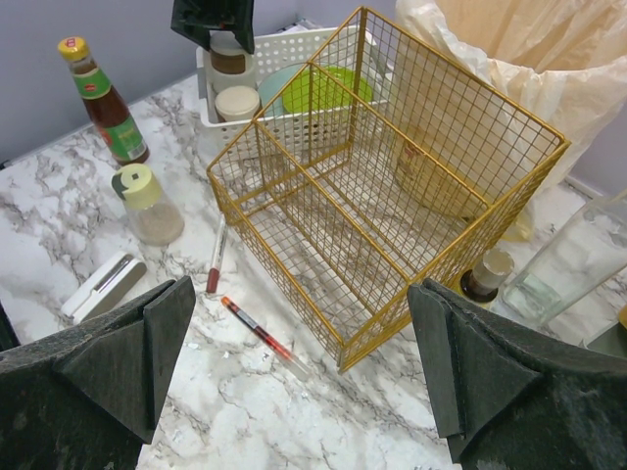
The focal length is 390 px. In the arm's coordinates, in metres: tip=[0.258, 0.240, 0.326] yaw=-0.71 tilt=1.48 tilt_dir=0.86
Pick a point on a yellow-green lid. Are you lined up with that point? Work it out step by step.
Yellow-green lid: at (135, 185)
Spot straight below the gripper: (310, 424)
Error right in the picture ≈ -0.204 m
Error up in the picture ≈ 0.236 m
Picture right, in the arm's axes = (cos(yaw), sin(yaw)) = (cos(-0.71), sin(-0.71)) = (0.758, -0.652)
Picture up, in the arm's axes = (-sin(yaw), cos(yaw)) = (0.652, 0.758)
Move = error right · picture right + error up · picture up = -0.204 · (0.758, -0.652) + 0.236 · (0.652, 0.758) = (-0.001, 0.312) m
Target = tip + move = (0.258, 0.240) + (-0.001, 0.312) = (0.257, 0.552) m
Length of the move = √((-0.001)² + 0.312²) = 0.312 m
Lined up (within 0.02 m)? 0.312 ≥ 0.02, so no
